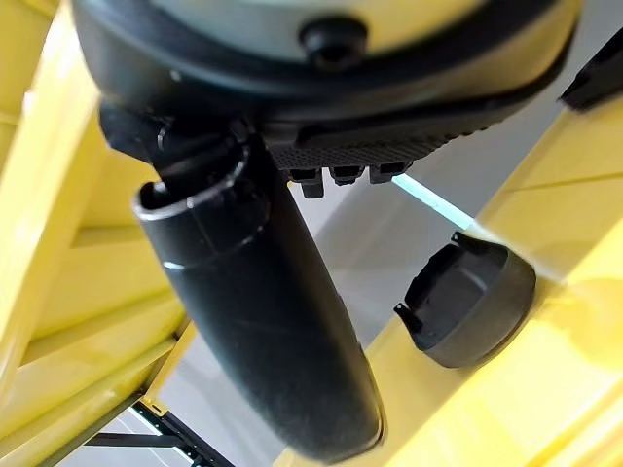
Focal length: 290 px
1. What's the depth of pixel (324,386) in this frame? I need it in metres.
The depth is 0.074 metres.
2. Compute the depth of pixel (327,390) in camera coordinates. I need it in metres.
It's about 0.075 metres away.
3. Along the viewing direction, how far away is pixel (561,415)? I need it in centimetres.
It's 17.2 centimetres away.
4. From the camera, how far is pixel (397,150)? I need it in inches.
It's 2.9 inches away.
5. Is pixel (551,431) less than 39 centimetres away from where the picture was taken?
yes
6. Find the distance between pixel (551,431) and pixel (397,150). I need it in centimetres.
I'd say 20.7 centimetres.
